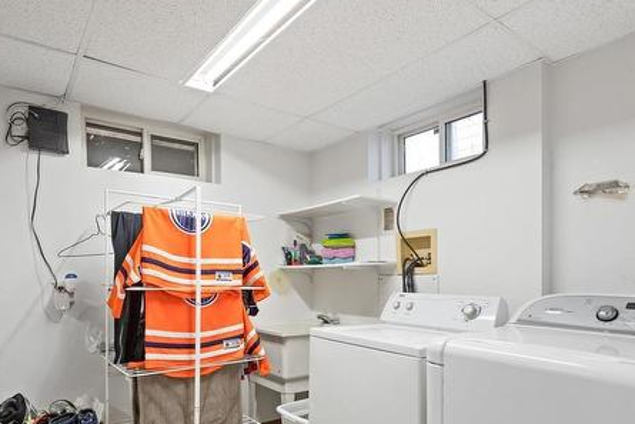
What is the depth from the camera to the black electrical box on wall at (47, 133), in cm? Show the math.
Edge pixels: (48, 108), (48, 153)
Actual size across the view: about 25.6 cm
Size in the image = 153 - 108 = 45 px
Focal length: about 400 px
Depth = focal length * actual size / size in the image = 400 * 25.6 / 45 = 227.6 cm
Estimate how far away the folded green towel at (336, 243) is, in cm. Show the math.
Edge pixels: (321, 243), (355, 242)
Actual size across the view: about 23.9 cm
Size in the image = sqrt((355 - 321)^2 + (243 - 242)^2) = 34 px
Depth = focal length * actual size / size in the image = 400 * 23.9 / 34 = 281.2 cm
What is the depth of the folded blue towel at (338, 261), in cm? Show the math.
Edge pixels: (322, 261), (354, 261)
Actual size across the view: about 23.3 cm
Size in the image = 354 - 322 = 32 px
Depth = focal length * actual size / size in the image = 400 * 23.3 / 32 = 291.2 cm
